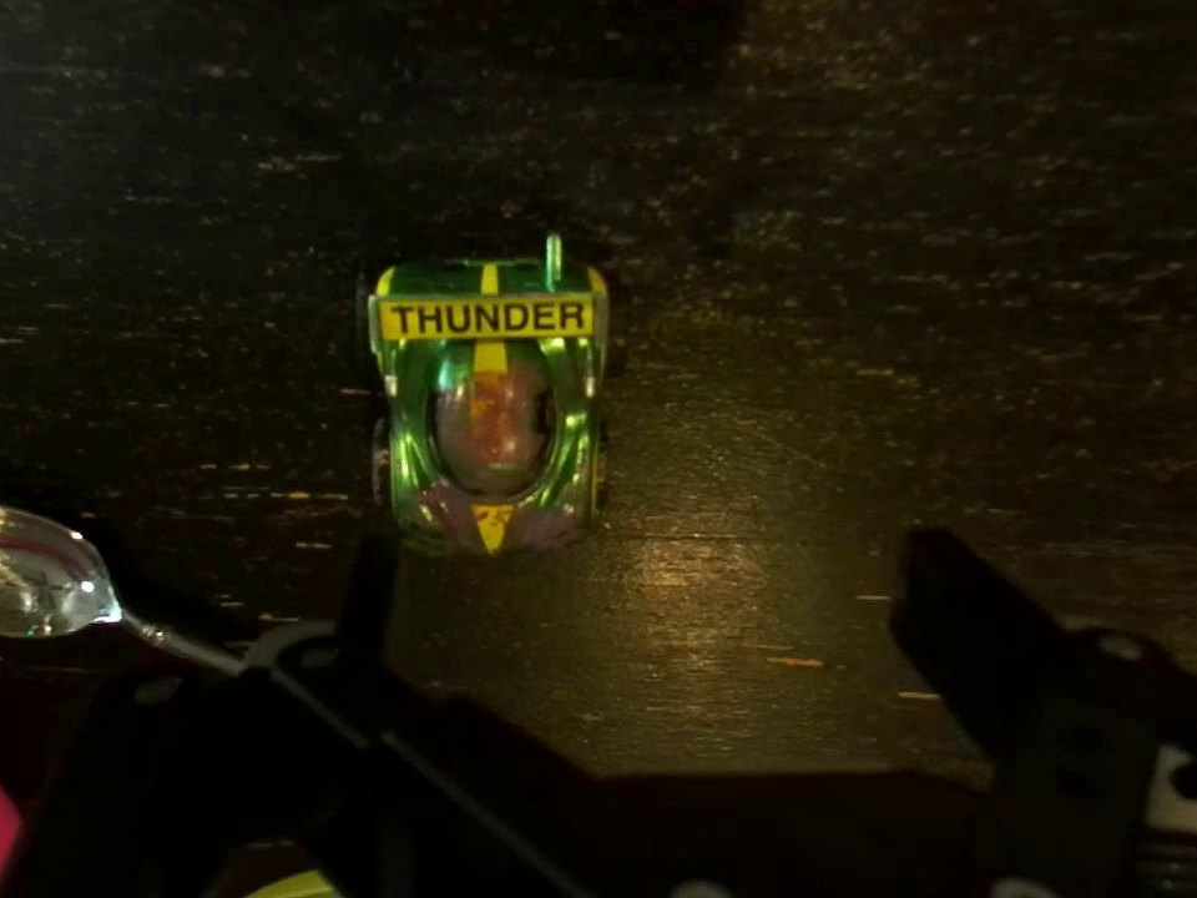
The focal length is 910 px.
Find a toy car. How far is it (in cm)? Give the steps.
Location: (485, 326)
Endpoints: (481, 260), (502, 551)
Size in the image = sqrt((502 - 481)^2 + (551 - 260)^2) = 292 px
Actual size ≈ 7.0 cm
Distance from the camera = focal length * actual size / size in the image = 910 * 7.0 / 292 = 21.8 cm
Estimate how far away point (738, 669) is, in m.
0.279
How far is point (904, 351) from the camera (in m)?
0.244
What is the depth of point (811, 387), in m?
0.248
